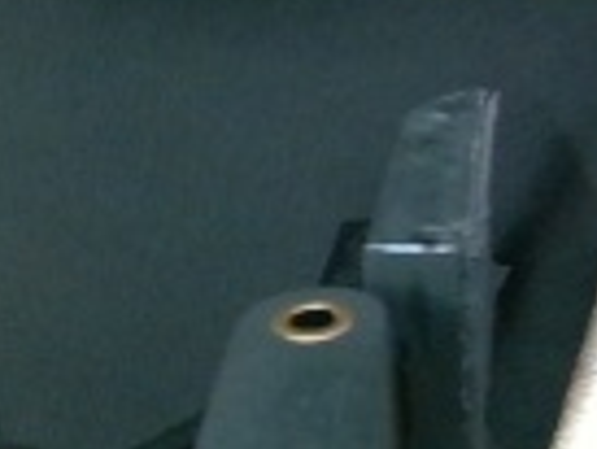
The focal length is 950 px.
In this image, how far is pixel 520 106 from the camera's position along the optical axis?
0.115 metres

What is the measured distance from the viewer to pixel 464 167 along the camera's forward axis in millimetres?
82

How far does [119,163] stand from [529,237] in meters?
0.055

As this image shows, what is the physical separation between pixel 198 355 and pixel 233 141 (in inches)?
1.20

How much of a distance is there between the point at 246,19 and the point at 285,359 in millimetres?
84

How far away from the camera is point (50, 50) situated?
14.8cm

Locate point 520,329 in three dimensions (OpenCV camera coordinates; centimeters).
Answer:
(2.3, 1.1, 9.7)

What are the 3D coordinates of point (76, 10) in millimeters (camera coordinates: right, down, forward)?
(-33, -33, 153)

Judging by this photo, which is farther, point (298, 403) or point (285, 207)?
point (285, 207)

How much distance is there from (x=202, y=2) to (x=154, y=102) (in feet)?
0.068

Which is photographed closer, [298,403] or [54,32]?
[298,403]

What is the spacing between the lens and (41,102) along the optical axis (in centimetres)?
14.0

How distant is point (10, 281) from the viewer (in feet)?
0.392

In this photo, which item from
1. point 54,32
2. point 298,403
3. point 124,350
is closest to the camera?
point 298,403

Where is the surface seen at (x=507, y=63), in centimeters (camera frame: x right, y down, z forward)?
(2.7, -2.1, 12.1)

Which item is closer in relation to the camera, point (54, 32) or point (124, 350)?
point (124, 350)

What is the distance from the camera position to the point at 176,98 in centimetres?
13.4

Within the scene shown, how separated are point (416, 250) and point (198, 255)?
0.047 meters

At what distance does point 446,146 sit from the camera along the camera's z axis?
8.7cm

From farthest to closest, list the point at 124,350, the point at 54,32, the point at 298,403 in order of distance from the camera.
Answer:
the point at 54,32, the point at 124,350, the point at 298,403

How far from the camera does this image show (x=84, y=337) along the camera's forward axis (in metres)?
0.111

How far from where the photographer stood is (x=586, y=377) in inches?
3.74

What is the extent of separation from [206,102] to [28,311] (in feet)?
0.114
